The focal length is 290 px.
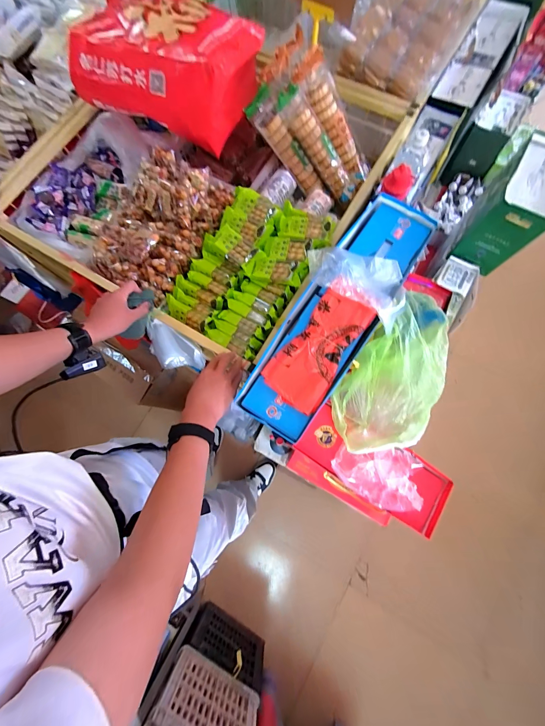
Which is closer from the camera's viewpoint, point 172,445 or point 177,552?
point 177,552

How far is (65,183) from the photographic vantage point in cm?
84.2

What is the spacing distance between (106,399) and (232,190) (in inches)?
31.58

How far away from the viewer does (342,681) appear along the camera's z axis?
1.267 m

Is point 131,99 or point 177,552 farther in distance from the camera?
point 131,99

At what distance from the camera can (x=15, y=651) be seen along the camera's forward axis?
0.639ft

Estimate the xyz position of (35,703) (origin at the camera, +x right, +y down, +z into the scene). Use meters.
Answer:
(-0.150, 0.216, 0.181)

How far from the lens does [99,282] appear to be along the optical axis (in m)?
0.697

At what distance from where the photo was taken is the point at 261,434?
132.7 centimetres

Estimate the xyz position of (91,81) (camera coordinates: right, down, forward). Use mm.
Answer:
(-459, -714, 725)

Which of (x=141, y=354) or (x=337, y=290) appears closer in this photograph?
(x=337, y=290)

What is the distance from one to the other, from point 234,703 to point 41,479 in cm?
108.8

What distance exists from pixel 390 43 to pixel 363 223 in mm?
646

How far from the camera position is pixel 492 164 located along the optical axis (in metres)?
1.444

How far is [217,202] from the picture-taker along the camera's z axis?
2.488ft

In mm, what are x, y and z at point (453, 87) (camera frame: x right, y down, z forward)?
(611, -933, 968)

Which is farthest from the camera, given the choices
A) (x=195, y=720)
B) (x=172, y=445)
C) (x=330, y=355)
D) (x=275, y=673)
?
(x=275, y=673)

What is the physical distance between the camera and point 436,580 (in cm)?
156.0

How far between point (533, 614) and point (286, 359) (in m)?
1.830

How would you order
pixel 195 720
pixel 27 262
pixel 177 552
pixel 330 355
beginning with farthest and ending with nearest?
pixel 27 262 → pixel 195 720 → pixel 330 355 → pixel 177 552

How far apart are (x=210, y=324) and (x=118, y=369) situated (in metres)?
0.583

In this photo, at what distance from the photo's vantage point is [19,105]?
85.2cm

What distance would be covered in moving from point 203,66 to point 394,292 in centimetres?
65.1
